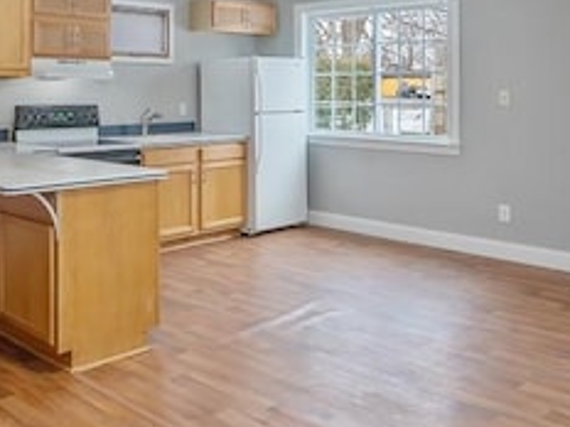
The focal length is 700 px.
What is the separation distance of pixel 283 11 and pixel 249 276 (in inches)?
118

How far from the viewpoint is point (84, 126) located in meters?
5.43

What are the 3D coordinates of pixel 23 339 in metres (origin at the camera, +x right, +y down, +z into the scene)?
(-1.36, 0.64, 3.61)

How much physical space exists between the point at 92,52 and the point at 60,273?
2569 millimetres

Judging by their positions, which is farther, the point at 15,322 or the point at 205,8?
the point at 205,8

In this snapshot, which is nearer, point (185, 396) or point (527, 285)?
point (185, 396)

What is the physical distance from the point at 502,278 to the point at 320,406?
248 cm

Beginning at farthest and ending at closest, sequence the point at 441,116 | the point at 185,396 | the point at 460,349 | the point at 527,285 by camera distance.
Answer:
the point at 441,116, the point at 527,285, the point at 460,349, the point at 185,396

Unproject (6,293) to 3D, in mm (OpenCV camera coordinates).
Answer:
(-1446, 407, 3562)

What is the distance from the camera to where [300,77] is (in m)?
6.51

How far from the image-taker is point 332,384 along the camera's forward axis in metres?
3.43

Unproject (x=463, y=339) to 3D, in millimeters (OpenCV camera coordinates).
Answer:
(888, 619, 4050)

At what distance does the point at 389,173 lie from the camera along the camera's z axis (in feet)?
20.6

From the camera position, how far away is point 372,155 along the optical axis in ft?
20.9

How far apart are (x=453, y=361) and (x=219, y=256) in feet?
7.53

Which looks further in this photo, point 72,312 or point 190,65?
point 190,65

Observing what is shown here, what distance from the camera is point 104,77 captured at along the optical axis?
534cm

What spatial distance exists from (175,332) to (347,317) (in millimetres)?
1012

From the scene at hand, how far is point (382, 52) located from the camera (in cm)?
631

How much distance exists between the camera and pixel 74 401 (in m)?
3.09

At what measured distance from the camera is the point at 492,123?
5.69 meters

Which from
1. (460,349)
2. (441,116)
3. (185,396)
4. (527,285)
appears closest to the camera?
(185,396)

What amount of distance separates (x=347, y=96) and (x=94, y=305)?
12.6ft
